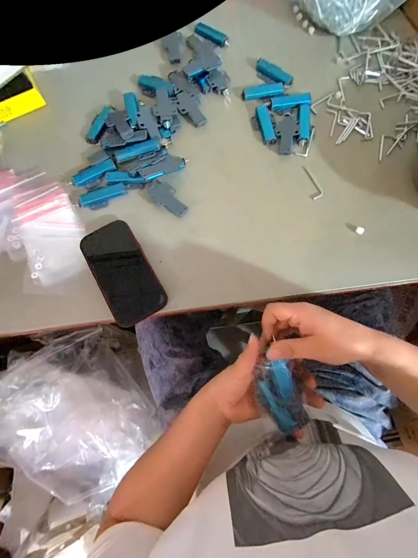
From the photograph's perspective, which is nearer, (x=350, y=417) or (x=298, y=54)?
(x=350, y=417)

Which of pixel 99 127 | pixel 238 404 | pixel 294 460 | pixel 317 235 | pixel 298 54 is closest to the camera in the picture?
pixel 294 460

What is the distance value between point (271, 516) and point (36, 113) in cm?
72.3

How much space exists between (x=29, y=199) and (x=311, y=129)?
0.511 meters

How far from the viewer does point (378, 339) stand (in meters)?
0.284

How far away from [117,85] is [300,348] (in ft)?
1.910

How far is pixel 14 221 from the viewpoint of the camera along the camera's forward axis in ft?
1.359

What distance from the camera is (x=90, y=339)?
705 millimetres

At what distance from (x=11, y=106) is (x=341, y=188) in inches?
24.49

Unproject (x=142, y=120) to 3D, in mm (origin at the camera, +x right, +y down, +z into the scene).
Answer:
(-118, -282, 449)

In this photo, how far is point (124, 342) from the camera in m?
0.725

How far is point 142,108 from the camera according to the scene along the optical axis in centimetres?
45.7

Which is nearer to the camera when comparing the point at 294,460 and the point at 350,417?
the point at 294,460

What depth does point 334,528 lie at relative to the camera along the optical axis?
8.57 inches

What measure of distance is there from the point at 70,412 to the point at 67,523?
0.213 m

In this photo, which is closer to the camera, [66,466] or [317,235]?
[317,235]

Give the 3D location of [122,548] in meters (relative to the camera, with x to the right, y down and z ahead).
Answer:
(-0.085, 0.265, 0.248)

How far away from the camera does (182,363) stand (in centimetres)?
52.6

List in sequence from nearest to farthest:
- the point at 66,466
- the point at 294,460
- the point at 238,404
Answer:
the point at 294,460 → the point at 238,404 → the point at 66,466

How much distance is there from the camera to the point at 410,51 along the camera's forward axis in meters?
0.496

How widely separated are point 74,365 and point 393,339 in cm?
71.2

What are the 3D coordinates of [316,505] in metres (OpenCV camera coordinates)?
(0.101, 0.213, 0.237)

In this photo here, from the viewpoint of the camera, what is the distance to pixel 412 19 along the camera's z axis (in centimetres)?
53.4
